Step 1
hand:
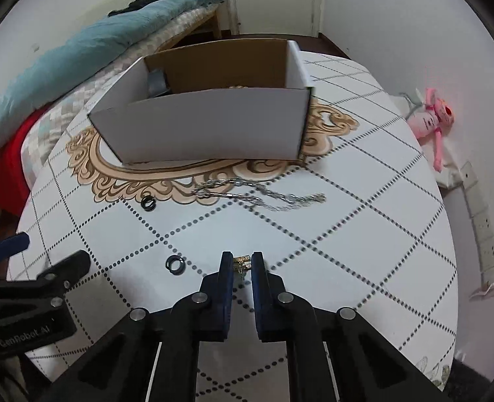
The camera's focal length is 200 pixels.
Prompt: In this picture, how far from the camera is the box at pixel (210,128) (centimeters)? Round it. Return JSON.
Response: {"result_cm": 14}

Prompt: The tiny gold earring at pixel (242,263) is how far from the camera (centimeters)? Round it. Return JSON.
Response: {"result_cm": 13}

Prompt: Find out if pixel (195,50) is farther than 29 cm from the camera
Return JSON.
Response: {"result": false}

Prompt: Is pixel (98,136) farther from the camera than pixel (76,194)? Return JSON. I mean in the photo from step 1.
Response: {"result": true}

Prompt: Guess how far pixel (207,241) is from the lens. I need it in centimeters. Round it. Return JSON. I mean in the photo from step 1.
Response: {"result_cm": 14}

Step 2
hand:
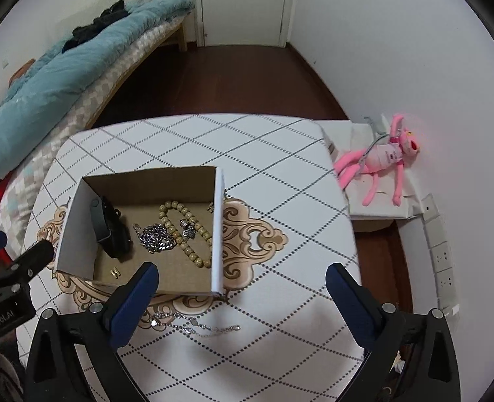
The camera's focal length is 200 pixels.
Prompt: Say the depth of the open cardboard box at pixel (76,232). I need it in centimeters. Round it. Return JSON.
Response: {"result_cm": 17}

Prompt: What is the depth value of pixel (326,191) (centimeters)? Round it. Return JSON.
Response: {"result_cm": 27}

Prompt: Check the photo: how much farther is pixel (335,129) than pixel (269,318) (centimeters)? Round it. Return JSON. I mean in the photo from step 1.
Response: {"result_cm": 12}

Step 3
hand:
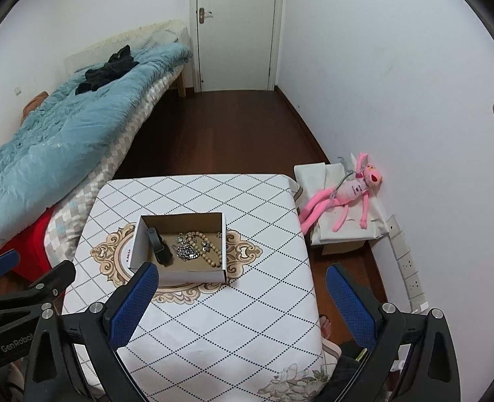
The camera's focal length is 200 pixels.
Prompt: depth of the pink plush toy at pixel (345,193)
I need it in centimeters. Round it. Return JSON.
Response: {"result_cm": 80}

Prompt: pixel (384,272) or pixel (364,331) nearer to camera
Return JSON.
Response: {"result": "pixel (364,331)"}

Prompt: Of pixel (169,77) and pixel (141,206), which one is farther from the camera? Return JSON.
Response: {"result": "pixel (169,77)"}

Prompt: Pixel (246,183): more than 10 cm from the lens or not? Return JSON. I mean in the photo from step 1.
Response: {"result": true}

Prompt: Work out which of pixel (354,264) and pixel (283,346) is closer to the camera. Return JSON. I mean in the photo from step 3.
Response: {"result": "pixel (283,346)"}

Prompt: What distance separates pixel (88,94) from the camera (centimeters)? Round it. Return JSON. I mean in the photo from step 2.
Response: {"result_cm": 41}

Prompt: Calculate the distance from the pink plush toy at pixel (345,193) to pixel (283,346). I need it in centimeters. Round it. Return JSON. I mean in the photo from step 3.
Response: {"result_cm": 69}

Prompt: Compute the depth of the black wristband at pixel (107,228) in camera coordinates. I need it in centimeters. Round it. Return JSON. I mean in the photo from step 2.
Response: {"result_cm": 18}

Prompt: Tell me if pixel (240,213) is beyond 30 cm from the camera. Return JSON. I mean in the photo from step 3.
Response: {"result": true}

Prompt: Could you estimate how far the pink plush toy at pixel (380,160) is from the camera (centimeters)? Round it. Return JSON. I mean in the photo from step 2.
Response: {"result_cm": 58}

